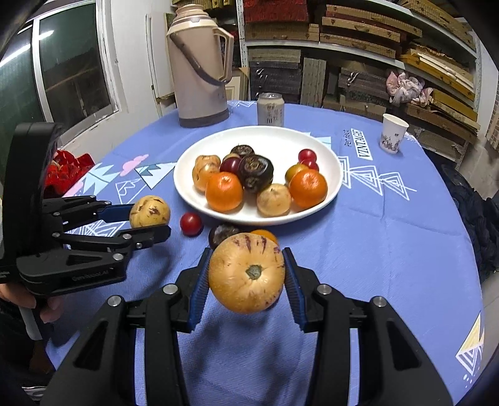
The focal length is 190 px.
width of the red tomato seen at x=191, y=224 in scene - 3 cm
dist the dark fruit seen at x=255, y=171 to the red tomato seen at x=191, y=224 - 10 cm
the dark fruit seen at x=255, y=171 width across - 4 cm
